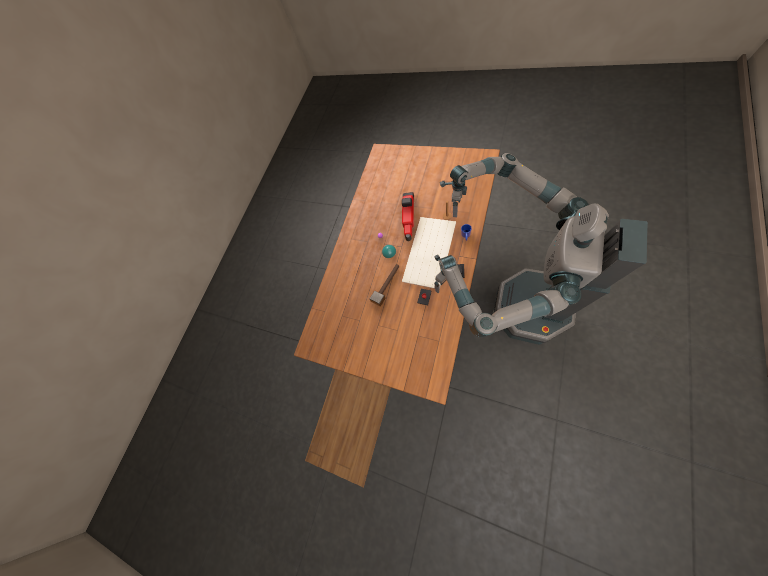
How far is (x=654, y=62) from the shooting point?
2903 mm

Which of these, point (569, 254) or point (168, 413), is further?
point (168, 413)

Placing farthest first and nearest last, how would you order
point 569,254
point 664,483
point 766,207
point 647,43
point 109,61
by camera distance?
point 647,43 > point 766,207 > point 109,61 > point 664,483 > point 569,254

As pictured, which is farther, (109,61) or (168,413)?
(168,413)

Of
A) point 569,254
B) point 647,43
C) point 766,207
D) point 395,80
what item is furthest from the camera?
point 395,80

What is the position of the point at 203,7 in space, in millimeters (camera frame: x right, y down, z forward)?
(-1714, -2663, 2592)

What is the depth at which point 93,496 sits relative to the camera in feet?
8.371

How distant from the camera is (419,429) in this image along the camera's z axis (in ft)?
7.299

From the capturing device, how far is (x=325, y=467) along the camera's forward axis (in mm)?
2278

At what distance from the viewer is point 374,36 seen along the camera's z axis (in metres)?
3.436

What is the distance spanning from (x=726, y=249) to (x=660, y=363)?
1115mm

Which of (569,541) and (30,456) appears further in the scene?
(30,456)

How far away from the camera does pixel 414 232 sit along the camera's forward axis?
6.268ft

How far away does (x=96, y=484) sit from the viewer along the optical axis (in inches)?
100.59

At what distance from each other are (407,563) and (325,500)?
733 millimetres

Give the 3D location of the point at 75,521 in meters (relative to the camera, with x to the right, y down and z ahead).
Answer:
(-2.777, 2.102, 2.458)

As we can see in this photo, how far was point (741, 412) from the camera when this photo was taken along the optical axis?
183.5 centimetres

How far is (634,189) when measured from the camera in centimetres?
250.3

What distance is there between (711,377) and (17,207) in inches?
192.15

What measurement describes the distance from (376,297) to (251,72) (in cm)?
332.1

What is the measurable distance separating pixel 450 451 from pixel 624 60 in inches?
171.73

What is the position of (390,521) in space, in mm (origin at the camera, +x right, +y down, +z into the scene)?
(49, 1760, 2058)

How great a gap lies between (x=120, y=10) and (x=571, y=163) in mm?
4023
